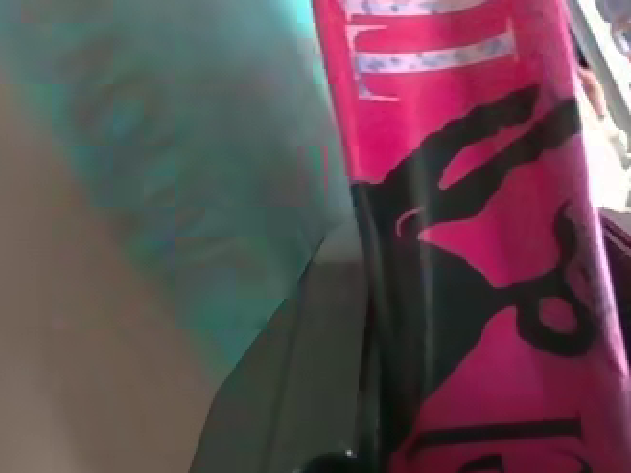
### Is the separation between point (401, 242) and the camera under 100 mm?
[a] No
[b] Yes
b

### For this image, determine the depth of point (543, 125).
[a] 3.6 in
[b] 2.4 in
b

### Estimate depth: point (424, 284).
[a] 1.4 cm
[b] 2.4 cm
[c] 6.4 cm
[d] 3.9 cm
c

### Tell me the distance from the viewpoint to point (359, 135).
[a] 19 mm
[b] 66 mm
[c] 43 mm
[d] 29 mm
b

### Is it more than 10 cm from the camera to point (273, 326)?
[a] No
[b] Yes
a

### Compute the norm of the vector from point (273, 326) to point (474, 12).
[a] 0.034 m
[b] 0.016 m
a

